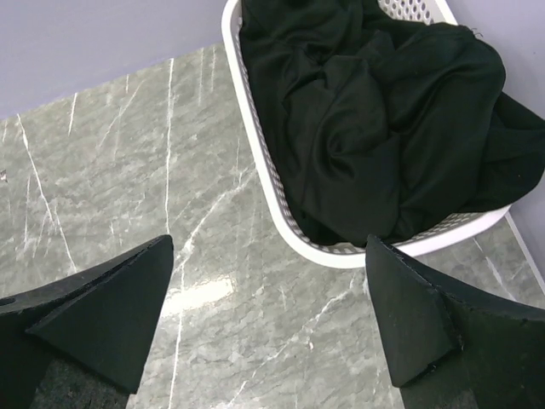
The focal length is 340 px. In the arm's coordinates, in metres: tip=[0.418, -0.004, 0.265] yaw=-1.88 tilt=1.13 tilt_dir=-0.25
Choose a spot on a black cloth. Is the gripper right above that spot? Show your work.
Black cloth: at (394, 132)
Where the gripper would land: (303, 272)
Offset right in the picture ≈ 0.094 m
Offset up in the picture ≈ 0.124 m
Picture right, in the arm's axes = (cos(yaw), sin(yaw)) = (cos(-1.88), sin(-1.88)) = (-0.304, -0.953)
Picture up, in the arm's axes = (-sin(yaw), cos(yaw)) = (0.953, -0.304)
Move = offset right * picture right + offset up * picture up = 0.094 * (-0.304, -0.953) + 0.124 * (0.953, -0.304) = (0.090, -0.127) m
Goal = tip + move = (0.418, -0.004) + (0.090, -0.127) = (0.508, -0.131) m
Distance to move = sqrt(0.090^2 + (-0.127)^2) = 0.156 m
Lined up (within 0.02 m)? 0.156 >= 0.02, so no
